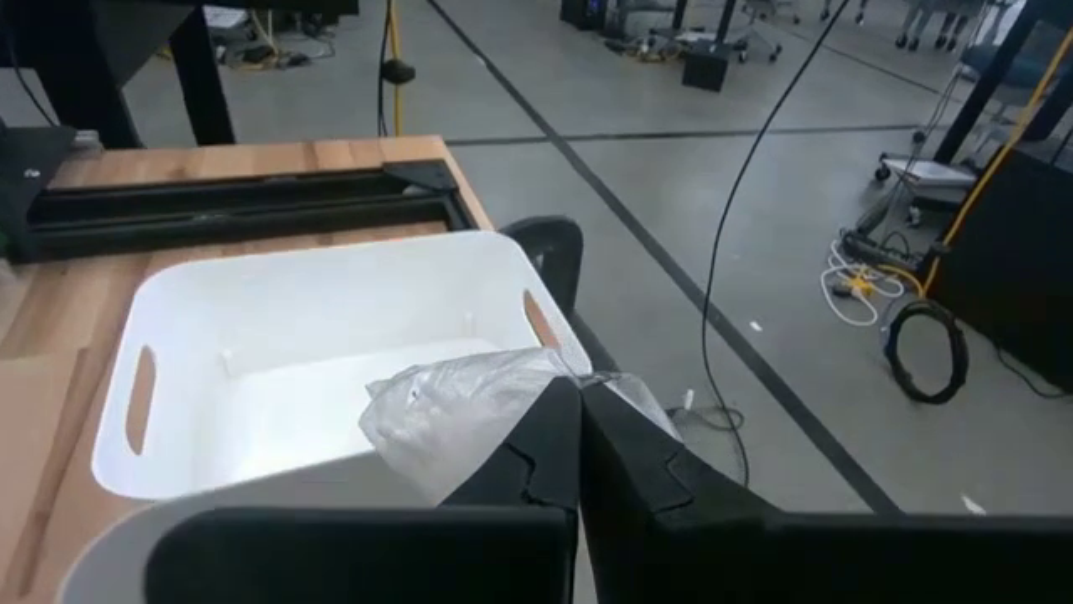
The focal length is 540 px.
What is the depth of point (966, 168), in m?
2.400
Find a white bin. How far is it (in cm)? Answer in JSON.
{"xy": [274, 329], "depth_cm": 29.9}
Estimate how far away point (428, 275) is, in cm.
31.3
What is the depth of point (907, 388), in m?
1.612
